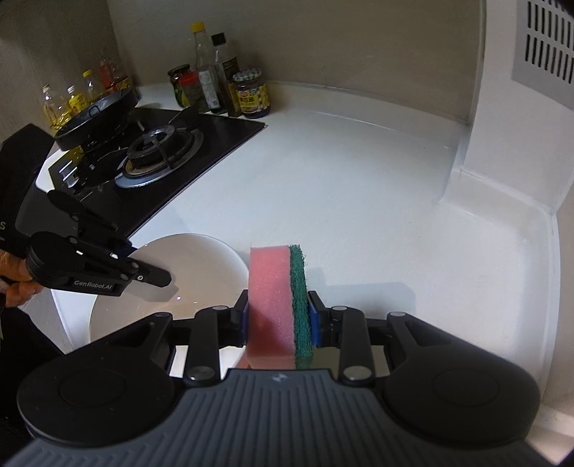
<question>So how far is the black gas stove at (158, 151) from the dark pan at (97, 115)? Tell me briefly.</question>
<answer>My estimate is 13.0 in.</answer>
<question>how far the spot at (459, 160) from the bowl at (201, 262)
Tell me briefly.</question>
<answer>I'd say 12.4 in.</answer>
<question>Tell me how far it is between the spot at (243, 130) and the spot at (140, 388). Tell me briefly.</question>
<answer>Approximately 19.7 in.</answer>
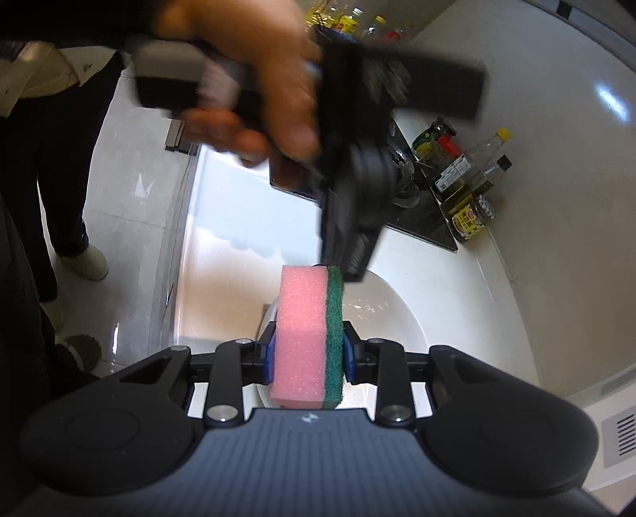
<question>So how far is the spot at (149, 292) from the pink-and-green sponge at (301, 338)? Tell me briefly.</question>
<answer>My estimate is 43.5 in.</answer>
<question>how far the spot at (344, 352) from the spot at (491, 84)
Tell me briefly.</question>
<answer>I'd say 32.6 in.</answer>
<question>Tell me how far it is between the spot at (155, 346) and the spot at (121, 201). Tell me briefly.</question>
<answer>Approximately 25.9 in.</answer>
